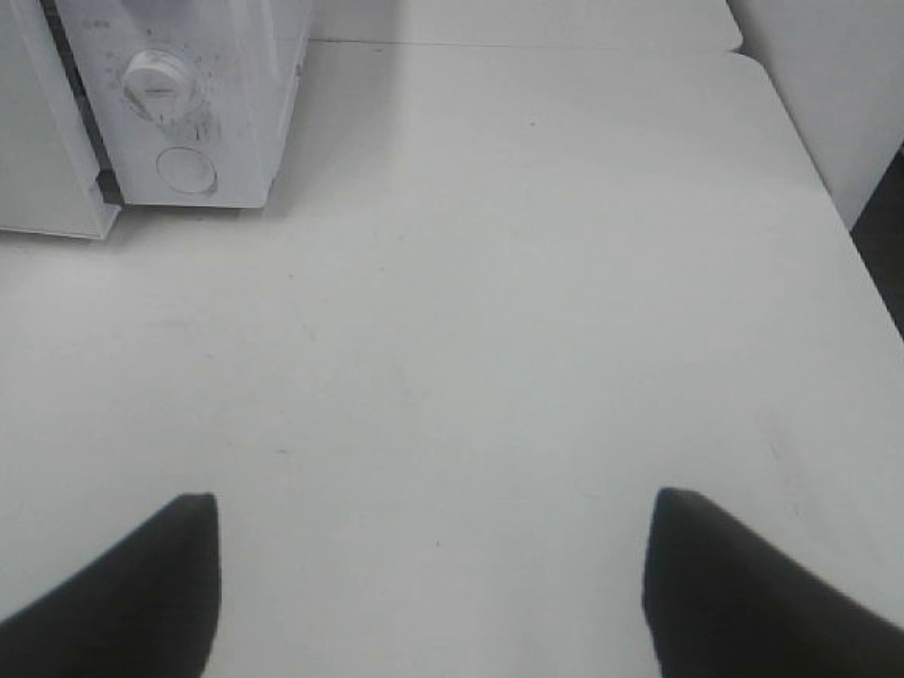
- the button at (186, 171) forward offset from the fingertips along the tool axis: 40 cm
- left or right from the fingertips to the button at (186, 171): left
